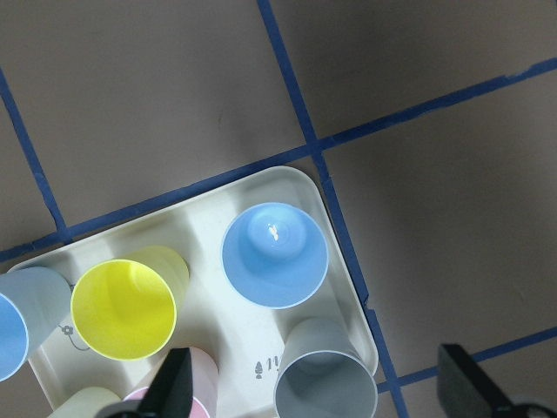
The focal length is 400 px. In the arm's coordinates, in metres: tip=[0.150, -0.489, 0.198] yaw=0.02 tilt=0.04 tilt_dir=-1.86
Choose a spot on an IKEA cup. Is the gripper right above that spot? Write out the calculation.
IKEA cup: at (274, 254)
Spot straight below the gripper: (298, 246)
Gap right in the image ≈ -0.021 m
Gap up in the image ≈ -0.009 m
Image right, in the arm's axes = (cos(yaw), sin(yaw)) = (cos(0.02), sin(0.02)) = (1.000, 0.020)
Image up, in the arm's axes = (-sin(yaw), cos(yaw)) = (-0.020, 1.000)
Move = gap right · image right + gap up · image up = -0.021 · (1.000, 0.020) + (-0.009) · (-0.020, 1.000) = (-0.021, -0.009) m
New position = tip + move = (0.150, -0.489) + (-0.021, -0.009) = (0.129, -0.498) m
Distance to move = √((-0.021)² + (-0.009)²) = 0.023 m
Lined up (within 0.02 m)? 0.023 ≥ 0.02, so no
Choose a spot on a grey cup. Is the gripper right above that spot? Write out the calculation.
Grey cup: at (324, 383)
Spot straight below the gripper: (298, 246)
Gap right in the image ≈ 0.021 m
Gap up in the image ≈ -0.117 m
Image right, in the arm's axes = (cos(yaw), sin(yaw)) = (cos(0.02), sin(0.02)) = (1.000, 0.020)
Image up, in the arm's axes = (-sin(yaw), cos(yaw)) = (-0.020, 1.000)
Move = gap right · image right + gap up · image up = 0.021 · (1.000, 0.020) + (-0.117) · (-0.020, 1.000) = (0.023, -0.117) m
New position = tip + move = (0.150, -0.489) + (0.023, -0.117) = (0.173, -0.606) m
Distance to move = √(0.023² + (-0.117)²) = 0.119 m
Lined up (within 0.02 m)? 0.119 ≥ 0.02, so no
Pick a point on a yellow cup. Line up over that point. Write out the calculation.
Yellow cup: at (122, 302)
Spot straight below the gripper: (298, 246)
Gap right in the image ≈ -0.144 m
Gap up in the image ≈ -0.038 m
Image right, in the arm's axes = (cos(yaw), sin(yaw)) = (cos(0.02), sin(0.02)) = (1.000, 0.020)
Image up, in the arm's axes = (-sin(yaw), cos(yaw)) = (-0.020, 1.000)
Move = gap right · image right + gap up · image up = -0.144 · (1.000, 0.020) + (-0.038) · (-0.020, 1.000) = (-0.143, -0.041) m
New position = tip + move = (0.150, -0.489) + (-0.143, -0.041) = (0.007, -0.530) m
Distance to move = √((-0.143)² + (-0.041)²) = 0.149 m
Lined up to begin with (within 0.02 m)? 0.149 ≥ 0.02, so no
